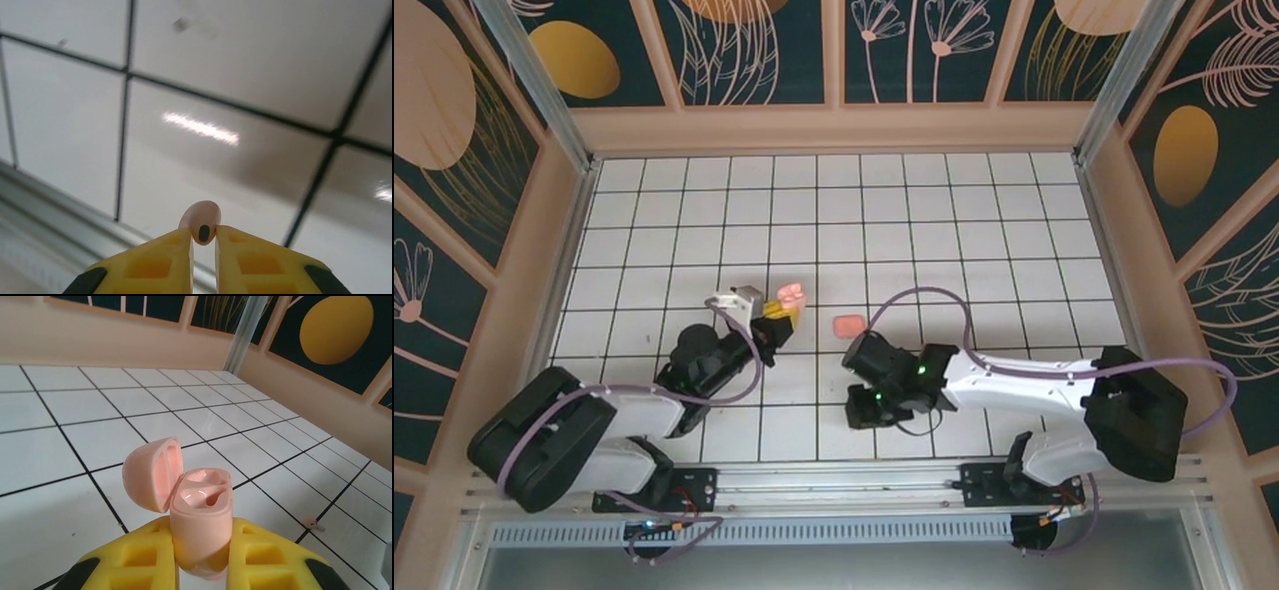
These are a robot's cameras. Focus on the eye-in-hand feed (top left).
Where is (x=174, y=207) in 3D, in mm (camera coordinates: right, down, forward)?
(-12, 34, 145)

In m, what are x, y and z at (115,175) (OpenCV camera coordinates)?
(-0.049, 0.017, 0.157)

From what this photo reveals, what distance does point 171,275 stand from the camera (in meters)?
0.060

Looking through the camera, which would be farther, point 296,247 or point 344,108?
point 296,247

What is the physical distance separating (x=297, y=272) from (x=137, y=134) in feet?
0.339

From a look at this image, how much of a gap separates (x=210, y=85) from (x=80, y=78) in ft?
0.255

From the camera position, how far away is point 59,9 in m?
0.132

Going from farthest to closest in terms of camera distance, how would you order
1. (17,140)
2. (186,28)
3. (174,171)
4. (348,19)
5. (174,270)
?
(17,140), (174,171), (186,28), (348,19), (174,270)

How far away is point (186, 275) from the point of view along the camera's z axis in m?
0.066

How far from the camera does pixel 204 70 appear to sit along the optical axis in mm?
111

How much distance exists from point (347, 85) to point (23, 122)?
0.195 m

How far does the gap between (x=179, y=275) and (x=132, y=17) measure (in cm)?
10.9

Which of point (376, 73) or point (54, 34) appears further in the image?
point (54, 34)

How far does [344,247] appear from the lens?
11.1 cm

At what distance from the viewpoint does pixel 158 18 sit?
0.112 meters

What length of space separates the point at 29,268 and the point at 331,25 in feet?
1.027

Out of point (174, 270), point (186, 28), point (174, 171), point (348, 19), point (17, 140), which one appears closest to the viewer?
point (174, 270)

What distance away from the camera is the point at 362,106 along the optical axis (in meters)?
0.091

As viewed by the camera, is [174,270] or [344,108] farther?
[344,108]

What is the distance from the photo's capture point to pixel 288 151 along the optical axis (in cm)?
10.7

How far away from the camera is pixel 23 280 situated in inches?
10.56

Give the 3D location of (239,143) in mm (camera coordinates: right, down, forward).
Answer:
(20, -2, 115)

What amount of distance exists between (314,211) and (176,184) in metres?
0.069
